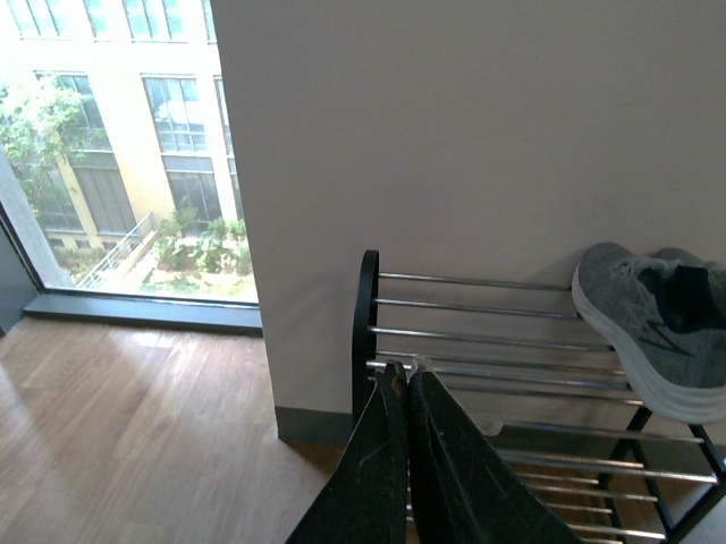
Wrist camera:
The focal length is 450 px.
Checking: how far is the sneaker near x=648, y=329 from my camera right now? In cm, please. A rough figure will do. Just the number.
41
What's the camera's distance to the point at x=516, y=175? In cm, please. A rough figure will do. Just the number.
53
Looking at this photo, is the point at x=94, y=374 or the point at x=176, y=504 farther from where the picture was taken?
point at x=94, y=374
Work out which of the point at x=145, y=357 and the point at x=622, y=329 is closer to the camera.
point at x=622, y=329
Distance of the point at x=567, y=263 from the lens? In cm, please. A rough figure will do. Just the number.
58
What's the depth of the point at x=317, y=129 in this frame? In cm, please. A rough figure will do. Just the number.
53
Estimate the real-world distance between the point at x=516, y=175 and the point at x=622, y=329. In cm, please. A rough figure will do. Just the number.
21
